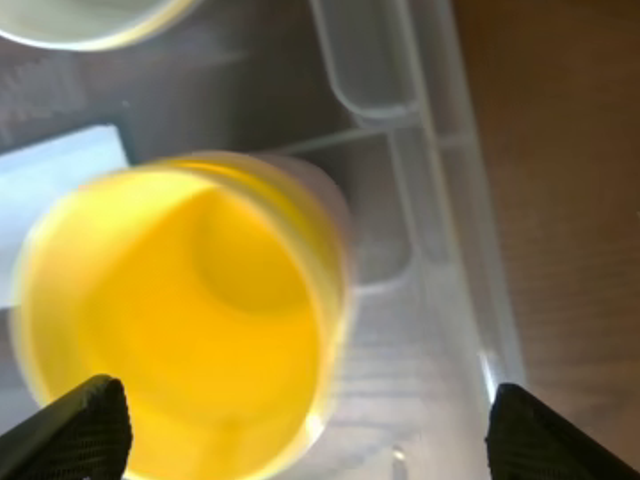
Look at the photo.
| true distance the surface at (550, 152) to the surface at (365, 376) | 12.6 cm |
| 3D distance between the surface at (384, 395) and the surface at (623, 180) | 13.6 cm |
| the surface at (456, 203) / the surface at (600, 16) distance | 8.9 cm |
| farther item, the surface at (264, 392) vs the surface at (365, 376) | the surface at (365, 376) |
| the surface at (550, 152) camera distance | 23.3 cm |
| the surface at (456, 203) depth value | 24.3 cm |
